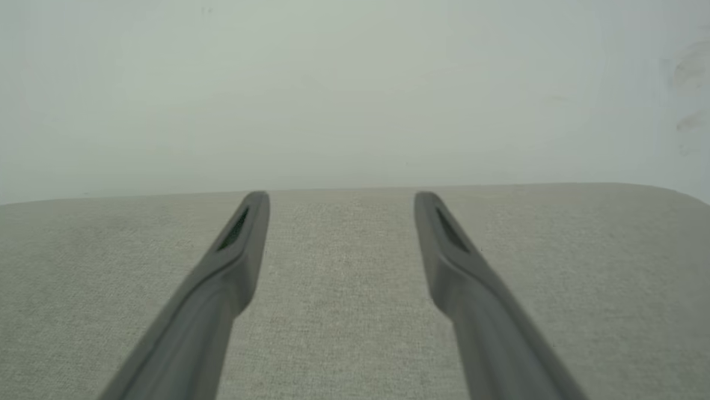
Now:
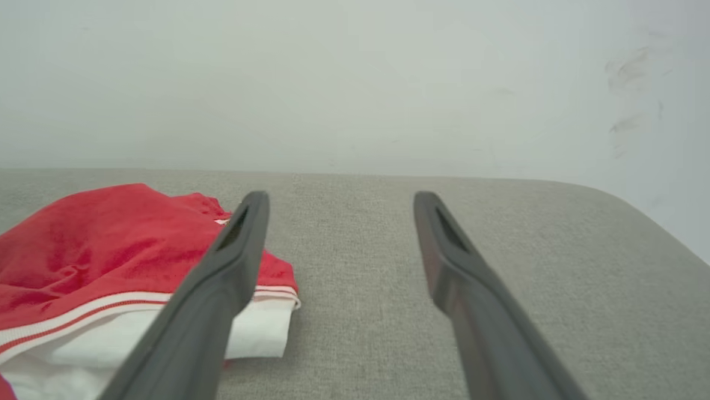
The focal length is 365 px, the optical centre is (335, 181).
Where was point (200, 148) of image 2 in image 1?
[265, 173]
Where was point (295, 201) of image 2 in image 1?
[364, 215]
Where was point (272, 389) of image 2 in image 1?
[368, 377]
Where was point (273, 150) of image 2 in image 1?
[332, 170]
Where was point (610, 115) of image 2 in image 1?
[672, 114]
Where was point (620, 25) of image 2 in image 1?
[673, 23]
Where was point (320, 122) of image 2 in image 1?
[376, 141]
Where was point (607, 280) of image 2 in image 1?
[683, 275]
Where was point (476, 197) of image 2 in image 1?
[539, 202]
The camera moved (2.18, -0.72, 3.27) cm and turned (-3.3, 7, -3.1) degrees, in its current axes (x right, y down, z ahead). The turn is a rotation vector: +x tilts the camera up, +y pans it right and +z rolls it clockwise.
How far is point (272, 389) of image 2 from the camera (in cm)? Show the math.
In image 1: (368, 377)
Lens distortion: small
Without the rotation = (368, 377) rotated by (3.3, -7, 3.1) degrees = (313, 351)
Parallax in x = 313 - 272 = 41 px
Pixels from centre = 313 - 335 = -22 px
Depth = (focal length * move right - pixels from centre * move ahead) / parallax = (365 * 2.18 - (-22) * 3.27) / 41 = (795.7 - (-71.94)) / 41 = 867.64 / 41 = 21.2 cm
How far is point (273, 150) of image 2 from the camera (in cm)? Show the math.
In image 1: (332, 170)
Lens distortion: small
Without the rotation = (332, 170) rotated by (3.3, -7, 3.1) degrees = (288, 147)
Parallax in x = 288 - 273 = 15 px
Pixels from centre = 288 - 335 = -47 px
Depth = (focal length * move right - pixels from centre * move ahead) / parallax = (365 * 2.18 - (-47) * 3.27) / 15 = (795.7 - (-153.69)) / 15 = 949.39 / 15 = 63.3 cm
